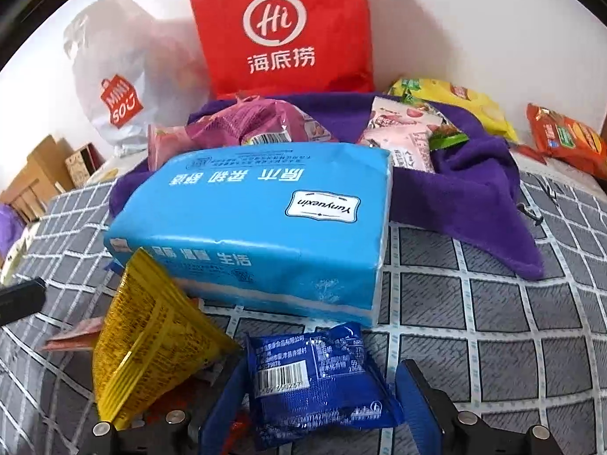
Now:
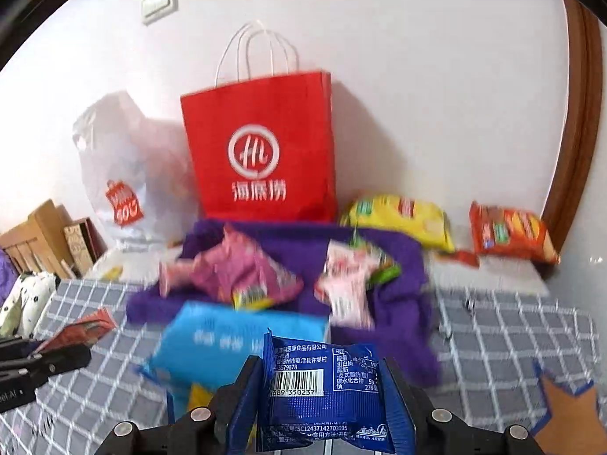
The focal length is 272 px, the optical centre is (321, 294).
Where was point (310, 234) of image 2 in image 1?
[345, 101]
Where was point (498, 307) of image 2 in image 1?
[579, 205]
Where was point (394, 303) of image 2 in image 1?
[466, 168]
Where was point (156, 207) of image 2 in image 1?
[156, 94]
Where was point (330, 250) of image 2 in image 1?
[375, 106]
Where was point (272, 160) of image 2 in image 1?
[297, 26]
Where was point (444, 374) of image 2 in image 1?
[544, 262]
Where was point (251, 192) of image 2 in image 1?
[271, 63]
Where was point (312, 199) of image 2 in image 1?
[347, 65]
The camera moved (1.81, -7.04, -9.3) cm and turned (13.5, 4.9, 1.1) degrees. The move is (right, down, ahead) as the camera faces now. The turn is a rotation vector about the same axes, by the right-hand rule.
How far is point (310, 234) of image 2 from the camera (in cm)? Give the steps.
In image 1: (345, 101)
Lens distortion: too large to triangulate
Estimated depth ≈ 41.9 cm
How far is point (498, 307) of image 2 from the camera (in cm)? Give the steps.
In image 1: (579, 205)
Lens distortion: too large to triangulate
Estimated depth ≈ 30.7 cm
